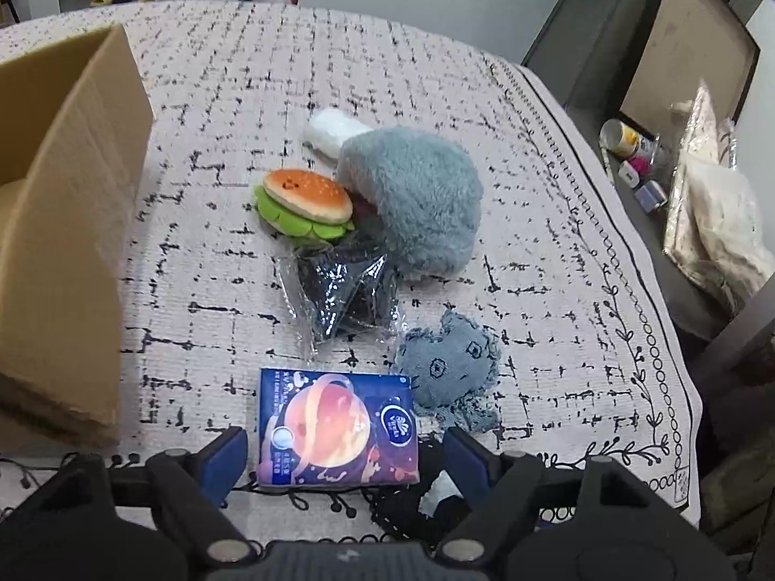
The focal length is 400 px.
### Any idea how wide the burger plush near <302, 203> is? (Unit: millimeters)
Looks like 56mm.

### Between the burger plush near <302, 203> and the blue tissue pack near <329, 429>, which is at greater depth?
It's the burger plush.

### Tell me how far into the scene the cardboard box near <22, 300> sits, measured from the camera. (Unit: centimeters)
Somewhere near 8.1cm.

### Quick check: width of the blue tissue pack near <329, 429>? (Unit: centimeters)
Close to 7.0cm.

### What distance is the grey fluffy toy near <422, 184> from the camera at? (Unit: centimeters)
The depth is 20.1cm.

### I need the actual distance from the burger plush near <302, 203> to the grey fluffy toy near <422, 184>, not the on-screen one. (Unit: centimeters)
~6.6cm

